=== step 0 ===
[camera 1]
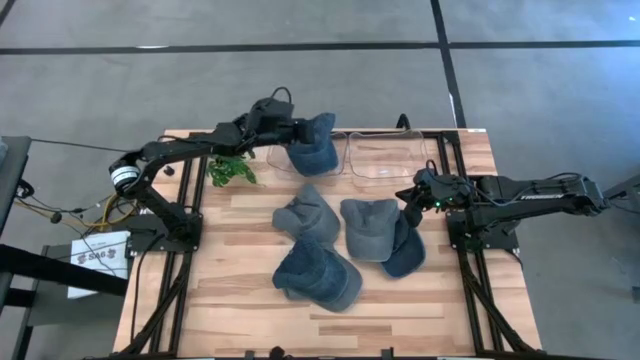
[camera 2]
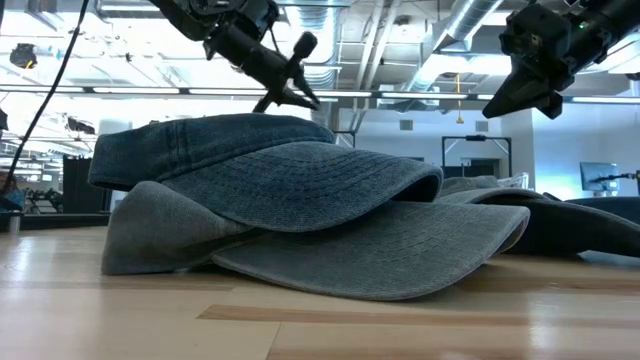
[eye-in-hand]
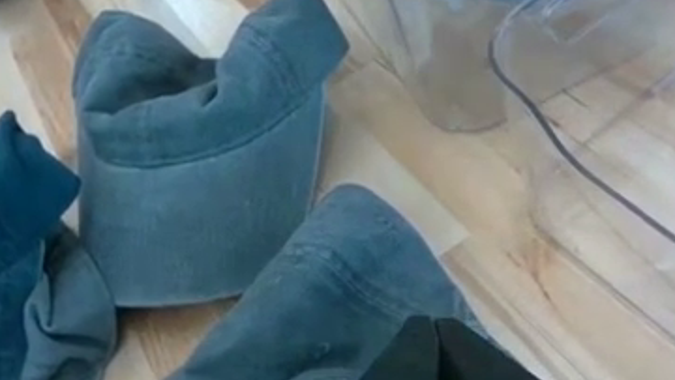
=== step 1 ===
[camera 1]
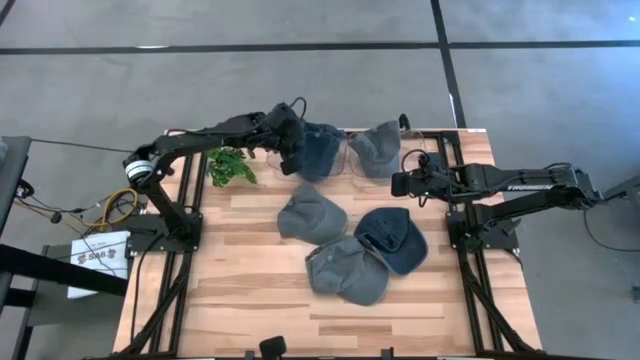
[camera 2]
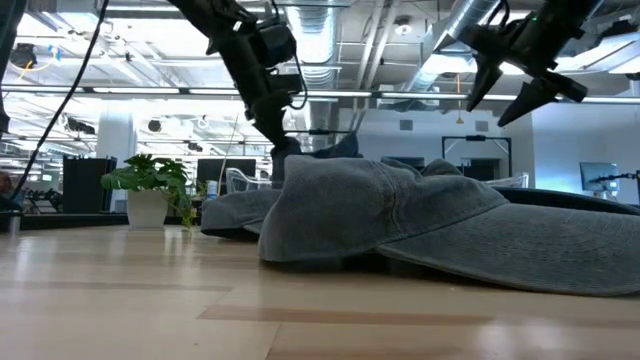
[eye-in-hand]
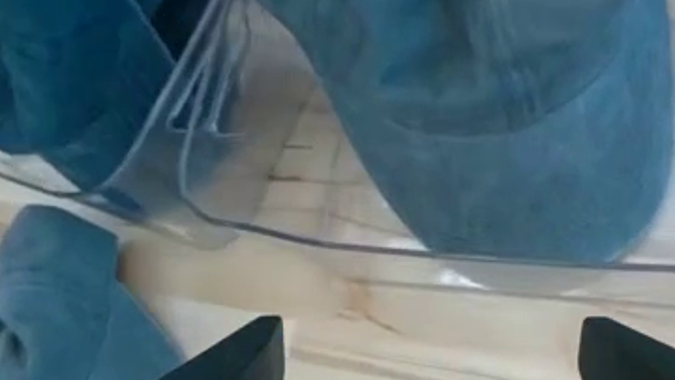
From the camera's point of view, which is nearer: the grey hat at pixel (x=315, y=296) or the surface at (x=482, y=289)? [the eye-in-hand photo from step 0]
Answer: grey hat at pixel (x=315, y=296)
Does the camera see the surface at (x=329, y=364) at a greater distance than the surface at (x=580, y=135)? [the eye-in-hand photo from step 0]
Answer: no
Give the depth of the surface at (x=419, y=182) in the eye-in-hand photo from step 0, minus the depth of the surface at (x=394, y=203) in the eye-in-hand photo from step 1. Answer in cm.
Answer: 4.6
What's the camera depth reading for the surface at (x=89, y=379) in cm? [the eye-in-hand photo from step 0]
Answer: 32.6
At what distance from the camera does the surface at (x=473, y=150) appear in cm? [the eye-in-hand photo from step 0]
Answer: 34.9
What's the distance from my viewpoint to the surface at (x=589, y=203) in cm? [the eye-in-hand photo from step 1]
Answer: 25.7
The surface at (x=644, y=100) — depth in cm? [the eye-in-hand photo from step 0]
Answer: 33.6
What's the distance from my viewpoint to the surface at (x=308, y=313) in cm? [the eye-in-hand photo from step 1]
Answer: 32.8
